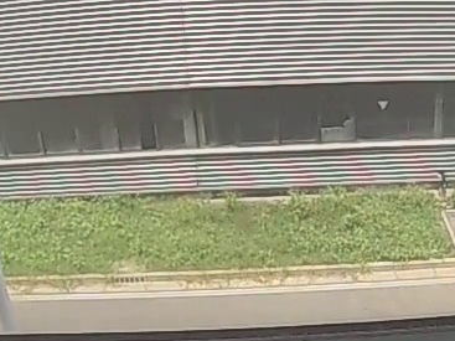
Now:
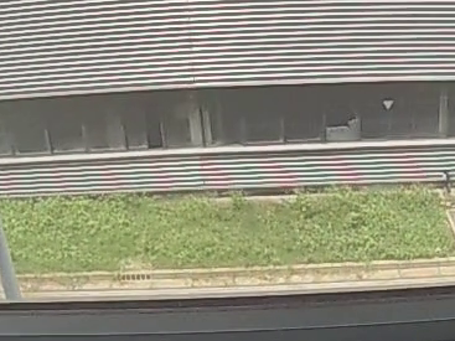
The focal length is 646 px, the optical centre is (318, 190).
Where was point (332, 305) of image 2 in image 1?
[325, 338]
